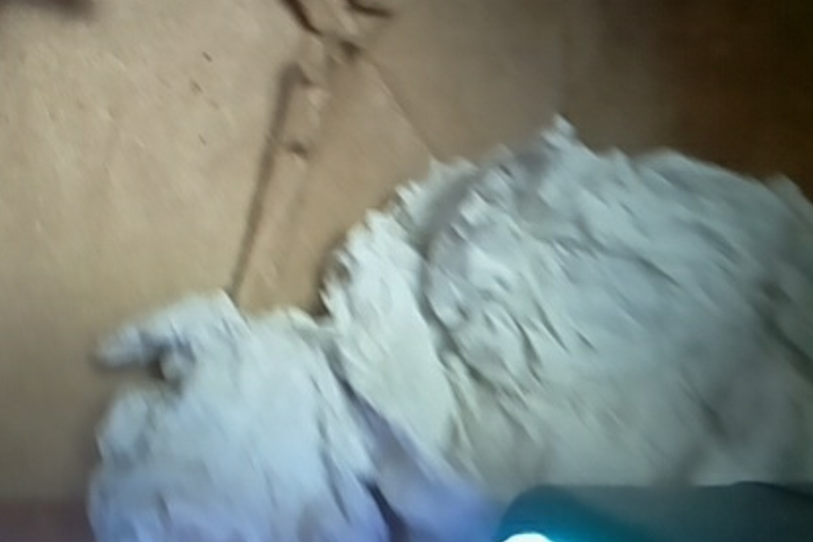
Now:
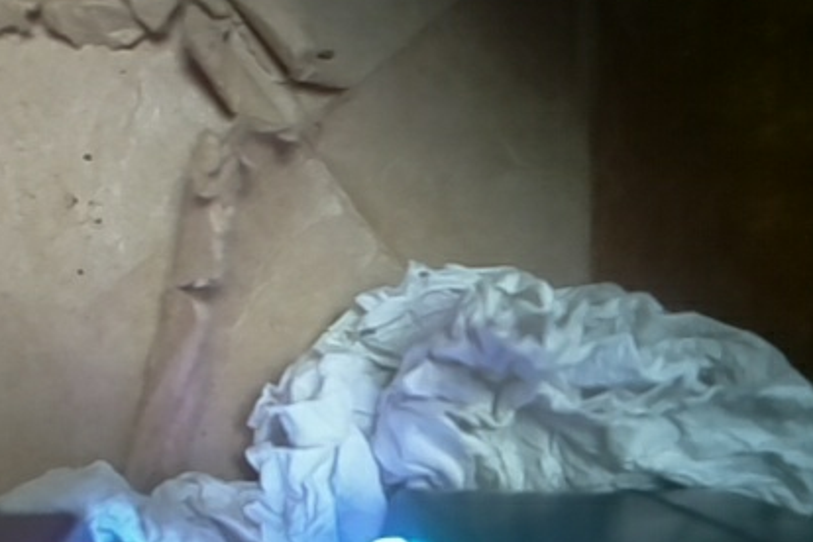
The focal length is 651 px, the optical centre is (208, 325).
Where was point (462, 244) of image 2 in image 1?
[469, 130]
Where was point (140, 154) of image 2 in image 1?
[244, 56]
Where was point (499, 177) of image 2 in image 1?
[501, 84]
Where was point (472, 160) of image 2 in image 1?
[482, 70]
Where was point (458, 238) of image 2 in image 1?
[469, 128]
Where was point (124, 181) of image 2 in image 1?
[233, 76]
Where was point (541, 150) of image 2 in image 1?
[533, 64]
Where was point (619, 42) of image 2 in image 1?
out of view
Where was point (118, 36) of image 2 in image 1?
out of view
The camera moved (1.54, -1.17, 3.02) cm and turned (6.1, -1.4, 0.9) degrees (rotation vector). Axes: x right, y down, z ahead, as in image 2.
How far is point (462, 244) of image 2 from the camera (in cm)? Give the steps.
In image 1: (469, 130)
Lens distortion: small
Corrected for the turn = (469, 130) rotated by (-6.1, 1.4, -0.9) degrees = (478, 198)
Parallax in y = 198 - 244 = -46 px
Pixels from centre = 198 - 325 = -127 px
Depth = (focal length * move down - pixels from centre * move ahead) / parallax = (651 * (-1.17) - (-127) * 3.02) / (-46) = (-761.67 - (-383.54)) / (-46) = -378.13 / (-46) = 8.2 cm
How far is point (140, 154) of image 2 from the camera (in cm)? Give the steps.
In image 1: (244, 56)
Lens distortion: small
Corrected for the turn = (244, 56) rotated by (-6.1, 1.4, -0.9) degrees = (255, 133)
Parallax in x = 255 - 140 = 115 px
Pixels from centre = 255 - 208 = 47 px
Depth = (focal length * move right - pixels from centre * move ahead) / parallax = (651 * 1.54 - 47 * 3.02) / 115 = (1002.54 - 141.94) / 115 = 860.6 / 115 = 7.5 cm
